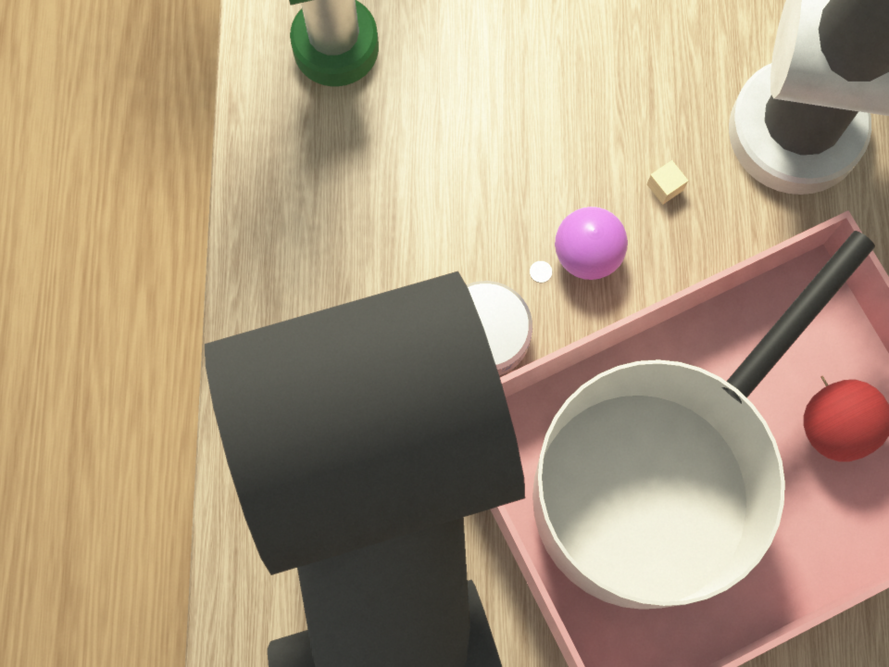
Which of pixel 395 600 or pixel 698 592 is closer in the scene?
pixel 395 600

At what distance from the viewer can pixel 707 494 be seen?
1151mm

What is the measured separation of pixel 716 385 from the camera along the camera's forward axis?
1.079 meters

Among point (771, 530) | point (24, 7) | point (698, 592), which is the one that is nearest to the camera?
point (771, 530)

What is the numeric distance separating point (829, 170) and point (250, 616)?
26.28 inches

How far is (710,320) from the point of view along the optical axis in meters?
1.197

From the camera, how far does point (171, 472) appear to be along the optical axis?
191.4 centimetres

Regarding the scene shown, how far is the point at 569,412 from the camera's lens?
44.08 inches

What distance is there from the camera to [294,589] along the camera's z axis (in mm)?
1137

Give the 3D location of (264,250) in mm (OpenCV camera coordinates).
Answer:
(-170, -78, 1218)

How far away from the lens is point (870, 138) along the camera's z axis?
1214 millimetres

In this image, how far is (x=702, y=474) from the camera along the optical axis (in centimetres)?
115.6

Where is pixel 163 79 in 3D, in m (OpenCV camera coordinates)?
(-0.454, -0.411, 2.080)

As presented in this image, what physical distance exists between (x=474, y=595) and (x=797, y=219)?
69.8 centimetres

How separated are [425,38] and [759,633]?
0.645m

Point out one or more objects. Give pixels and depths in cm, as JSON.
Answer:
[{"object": "pot", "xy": [671, 469], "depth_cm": 115.7}, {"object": "cube", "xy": [667, 182], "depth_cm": 120.9}]

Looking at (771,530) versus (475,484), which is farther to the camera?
(771,530)

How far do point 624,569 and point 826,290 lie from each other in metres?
0.298
